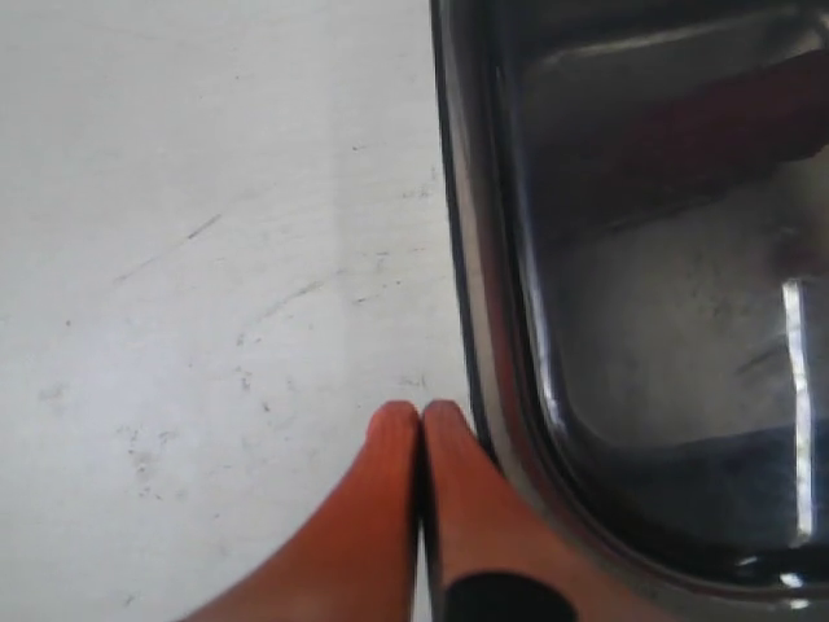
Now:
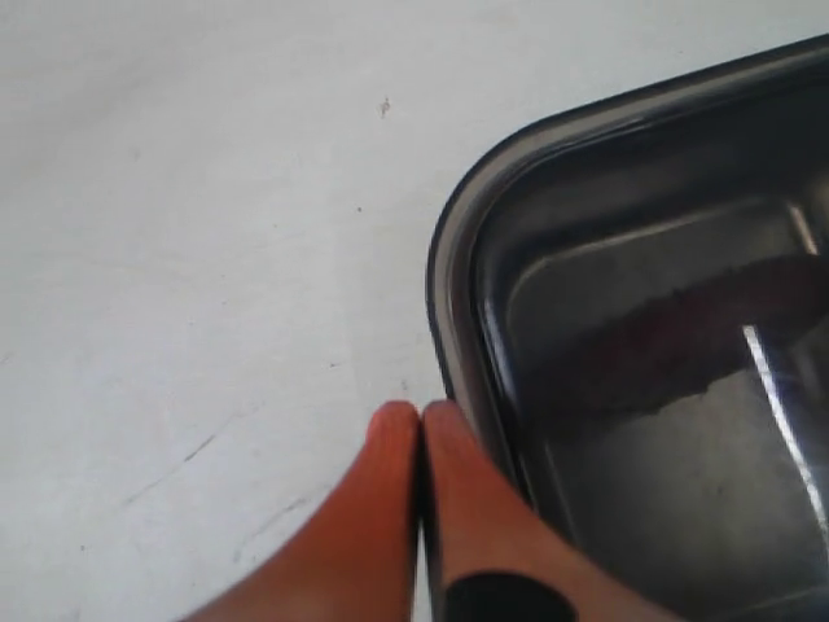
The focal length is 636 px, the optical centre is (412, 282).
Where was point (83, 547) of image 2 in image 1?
[69, 323]
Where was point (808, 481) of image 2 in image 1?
out of view
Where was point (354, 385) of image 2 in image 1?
[375, 169]
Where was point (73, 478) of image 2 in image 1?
[60, 252]
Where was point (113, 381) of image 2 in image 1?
[108, 152]
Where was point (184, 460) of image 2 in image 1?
[185, 238]
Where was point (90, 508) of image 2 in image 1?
[78, 283]
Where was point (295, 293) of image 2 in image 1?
[315, 68]
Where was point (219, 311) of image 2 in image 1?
[229, 84]
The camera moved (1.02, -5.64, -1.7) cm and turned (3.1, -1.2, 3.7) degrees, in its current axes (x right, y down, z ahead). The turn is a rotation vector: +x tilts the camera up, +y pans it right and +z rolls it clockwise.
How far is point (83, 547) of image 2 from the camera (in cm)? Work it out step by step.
Match in image 1: (69, 323)
Lens distortion: small
Corrected for the turn = (69, 323) rotated by (-3.1, 1.2, -3.7) degrees = (88, 379)
Shift in y = 379 - 547 = -168 px
Pixels from centre = 379 - 282 = 97 px
Depth = (focal length · move down - pixels from centre · move ahead) / shift = (636 · (-5.64) - 97 · (-1.7)) / (-168) = (-3587.04 - (-164.9)) / (-168) = -3422.14 / (-168) = 20.4 cm
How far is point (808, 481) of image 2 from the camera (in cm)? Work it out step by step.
Match in image 1: out of view, so can't triangulate
Estimated depth ≈ 19.2 cm
